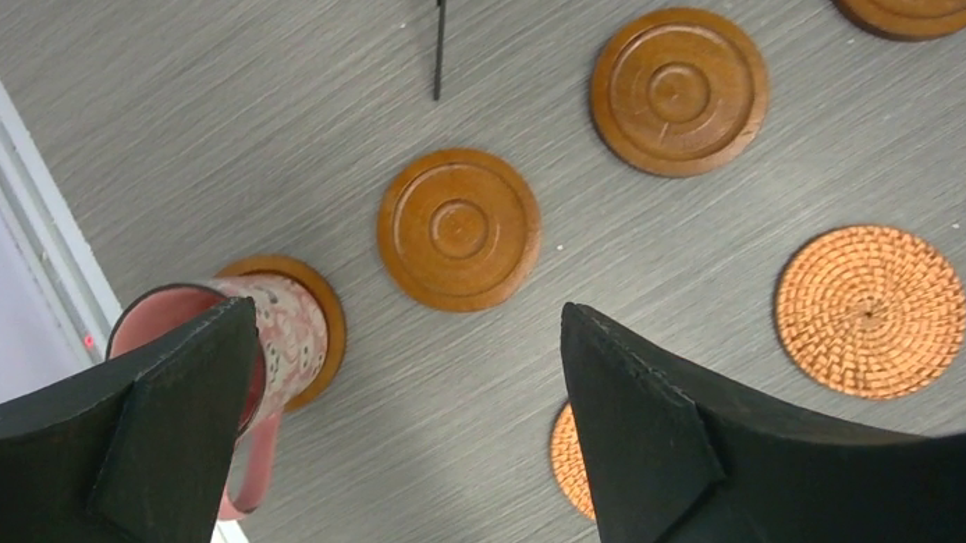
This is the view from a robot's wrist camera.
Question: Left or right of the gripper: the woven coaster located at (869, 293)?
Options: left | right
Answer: right

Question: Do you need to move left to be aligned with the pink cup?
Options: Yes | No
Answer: Yes

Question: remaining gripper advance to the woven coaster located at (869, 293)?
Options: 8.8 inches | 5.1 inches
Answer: 5.1 inches

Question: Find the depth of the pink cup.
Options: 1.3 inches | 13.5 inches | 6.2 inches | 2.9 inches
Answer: 13.5 inches

